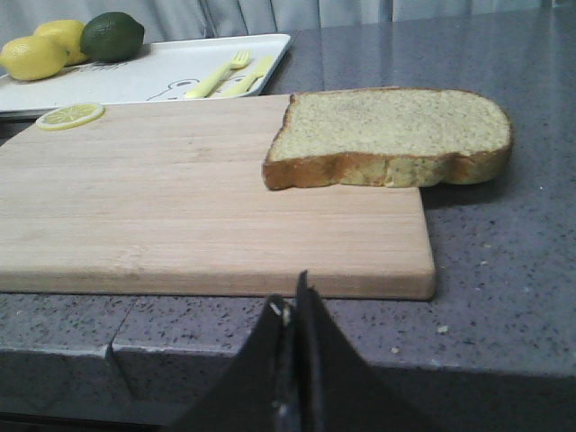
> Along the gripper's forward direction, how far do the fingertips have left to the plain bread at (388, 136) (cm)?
Around 15.8 centimeters.
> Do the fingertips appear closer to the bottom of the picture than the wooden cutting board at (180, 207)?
Yes.
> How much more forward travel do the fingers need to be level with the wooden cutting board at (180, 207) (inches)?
Around 5.4 inches.
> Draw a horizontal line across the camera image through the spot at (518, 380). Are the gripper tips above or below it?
Above.
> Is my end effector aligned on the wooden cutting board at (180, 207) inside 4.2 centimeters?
No.
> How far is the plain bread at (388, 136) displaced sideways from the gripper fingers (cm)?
5.9 centimeters right.
